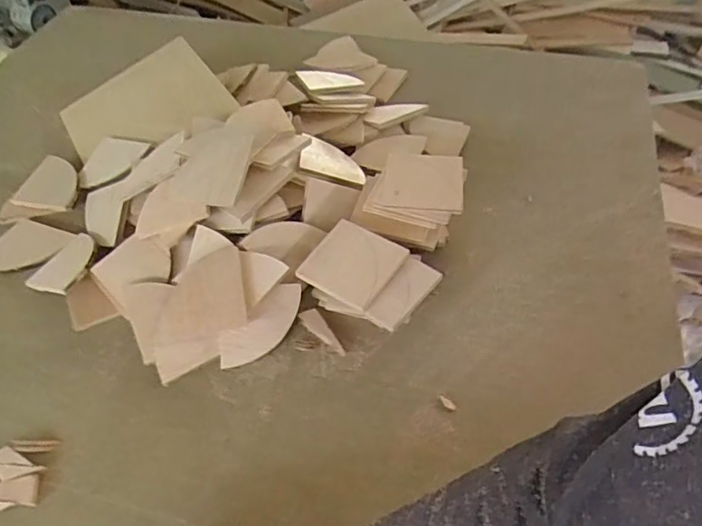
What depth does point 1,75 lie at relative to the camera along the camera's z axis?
1.053 metres

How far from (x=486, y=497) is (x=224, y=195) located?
1.576 ft

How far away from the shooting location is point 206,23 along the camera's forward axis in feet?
3.718

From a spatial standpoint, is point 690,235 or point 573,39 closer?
point 690,235

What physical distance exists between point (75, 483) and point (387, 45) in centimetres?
87.6

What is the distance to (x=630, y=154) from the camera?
834mm

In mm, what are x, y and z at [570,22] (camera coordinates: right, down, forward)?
(644, -708, 1670)

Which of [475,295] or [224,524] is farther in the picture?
[475,295]

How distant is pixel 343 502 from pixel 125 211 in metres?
0.469

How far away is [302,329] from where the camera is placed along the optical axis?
68.5 cm

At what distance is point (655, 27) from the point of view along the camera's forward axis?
1677 millimetres

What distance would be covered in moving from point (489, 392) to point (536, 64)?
0.621 meters

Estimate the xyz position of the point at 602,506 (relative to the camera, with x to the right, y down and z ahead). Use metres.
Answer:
(0.131, 0.127, 0.296)

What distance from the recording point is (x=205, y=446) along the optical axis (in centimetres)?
59.9

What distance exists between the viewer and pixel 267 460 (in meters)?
0.589

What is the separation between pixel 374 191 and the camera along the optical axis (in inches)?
30.08

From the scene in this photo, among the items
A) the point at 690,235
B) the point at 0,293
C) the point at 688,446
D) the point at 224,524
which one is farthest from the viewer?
the point at 690,235

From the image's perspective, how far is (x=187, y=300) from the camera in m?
0.661

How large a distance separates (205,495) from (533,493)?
354mm

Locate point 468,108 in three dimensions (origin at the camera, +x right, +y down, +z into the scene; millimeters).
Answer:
(200, -263, 970)

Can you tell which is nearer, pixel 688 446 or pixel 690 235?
pixel 688 446

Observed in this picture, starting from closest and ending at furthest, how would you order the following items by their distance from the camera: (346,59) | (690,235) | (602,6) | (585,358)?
1. (585,358)
2. (346,59)
3. (690,235)
4. (602,6)

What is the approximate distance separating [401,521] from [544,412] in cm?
28.1
